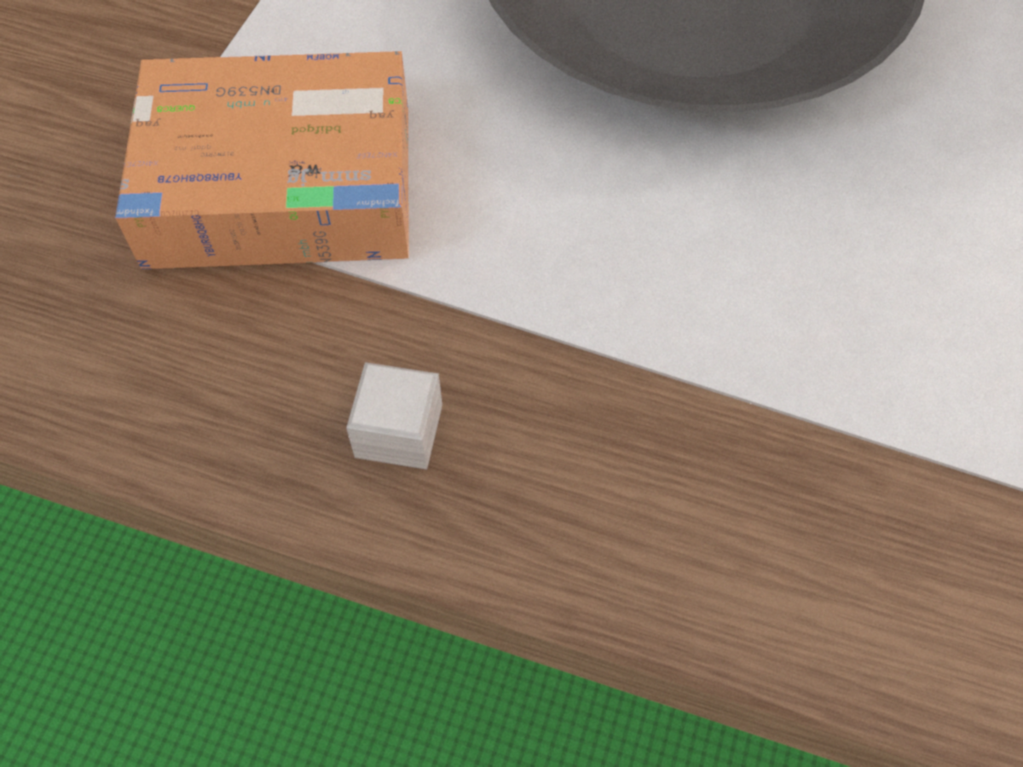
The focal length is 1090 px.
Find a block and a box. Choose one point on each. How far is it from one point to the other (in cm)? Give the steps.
Block: at (395, 415), depth ~ 30.1 cm
Box: at (267, 160), depth ~ 33.6 cm
Difference across the image ~ 8.9 cm
Depth difference = 33.6 - 30.1 = 3.5 cm
Distance = sqrt(difference across the image**2 + depth difference**2) = sqrt(8.9**2 + 3.5**2) = 9.6 cm
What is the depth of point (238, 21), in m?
0.408
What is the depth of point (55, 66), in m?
0.397
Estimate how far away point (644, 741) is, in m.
1.079
